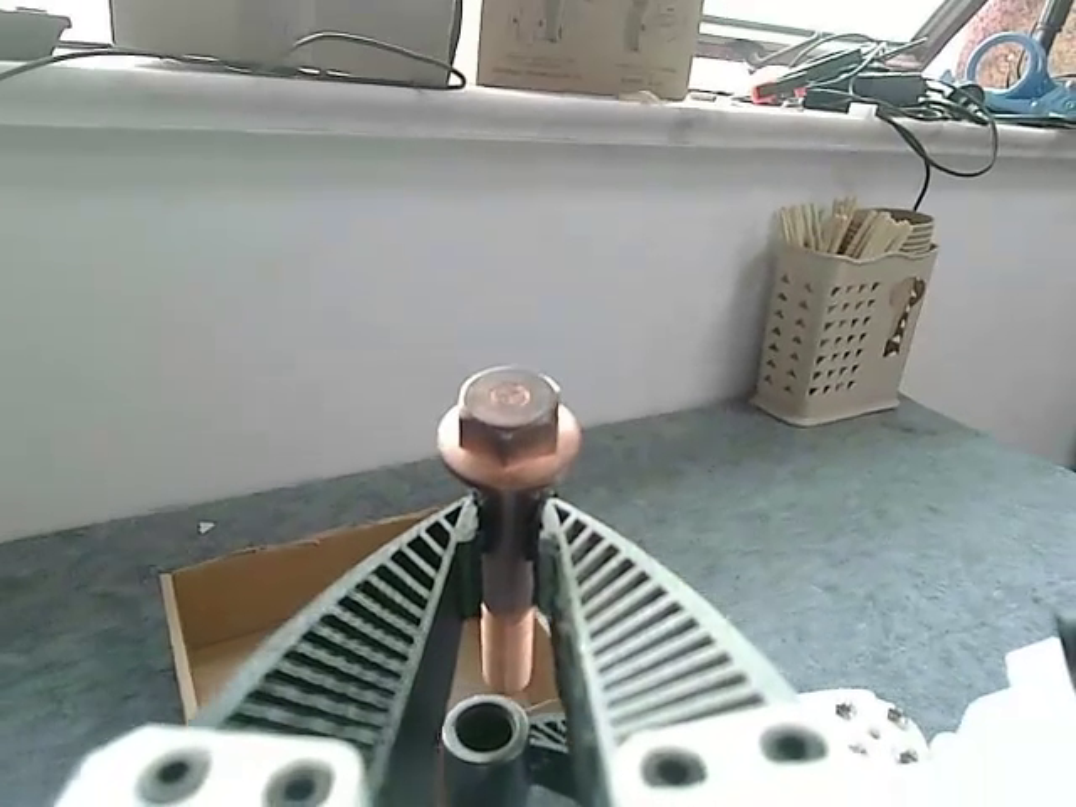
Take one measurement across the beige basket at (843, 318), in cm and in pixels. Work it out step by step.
True size ≈ 12.0 cm
Edges: (766, 320), (909, 343)
Apparent size = √((909 − 766)² + (343 − 320)²) = 145 px
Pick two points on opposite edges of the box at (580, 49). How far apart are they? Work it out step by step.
True size ≈ 14.8 cm
Edges: (479, 49), (695, 49)
Apparent size = 695 − 479 = 216 px
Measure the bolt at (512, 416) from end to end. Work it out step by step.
True size ≈ 1.5 cm
Edges: (459, 416), (557, 416)
Apparent size = 557 − 459 = 98 px
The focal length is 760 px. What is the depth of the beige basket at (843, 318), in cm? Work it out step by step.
Distance from the camera = focal length × true size / apparent size = 760 × 12.0 / 145 = 62.9 cm
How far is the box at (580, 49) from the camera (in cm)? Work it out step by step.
Distance from the camera = focal length × true size / apparent size = 760 × 14.8 / 216 = 52.1 cm
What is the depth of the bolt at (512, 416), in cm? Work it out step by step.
Distance from the camera = focal length × true size / apparent size = 760 × 1.5 / 98 = 11.6 cm
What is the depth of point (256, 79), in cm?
39.0
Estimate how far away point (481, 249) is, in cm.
52.7
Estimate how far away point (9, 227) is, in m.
0.394
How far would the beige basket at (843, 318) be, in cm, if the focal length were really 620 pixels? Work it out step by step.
Distance from the camera = focal length × true size / apparent size = 620 × 12.0 / 145 = 51.3 cm
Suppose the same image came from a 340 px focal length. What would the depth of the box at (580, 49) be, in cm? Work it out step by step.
Distance from the camera = focal length × true size / apparent size = 340 × 14.8 / 216 = 23.3 cm
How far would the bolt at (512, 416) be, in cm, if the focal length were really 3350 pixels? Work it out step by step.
Distance from the camera = focal length × true size / apparent size = 3350 × 1.5 / 98 = 51.3 cm
